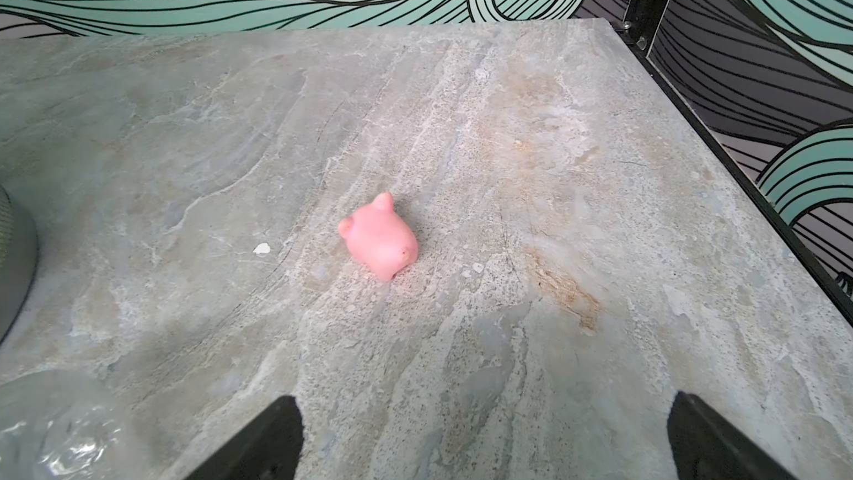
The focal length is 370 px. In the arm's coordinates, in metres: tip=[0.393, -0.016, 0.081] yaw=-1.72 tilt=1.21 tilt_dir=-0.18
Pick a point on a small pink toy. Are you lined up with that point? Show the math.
Small pink toy: at (379, 235)
Going straight down, the gripper lands at: (465, 472)
Offset right in the image ≈ -0.047 m
Offset up in the image ≈ 0.091 m
Image right, in the arm's axes = (cos(yaw), sin(yaw)) = (cos(-1.72), sin(-1.72)) = (-0.149, -0.989)
Image up, in the arm's axes = (-sin(yaw), cos(yaw)) = (0.989, -0.149)
Move = offset right × image right + offset up × image up = -0.047 × (-0.149, -0.989) + 0.091 × (0.989, -0.149) = (0.097, 0.033) m
New position = tip + move = (0.393, -0.016) + (0.097, 0.033) = (0.490, 0.017) m
Length of the move = √(0.097² + 0.033²) = 0.102 m
Lined up (within 0.02 m)? 0.102 ≥ 0.02, so no
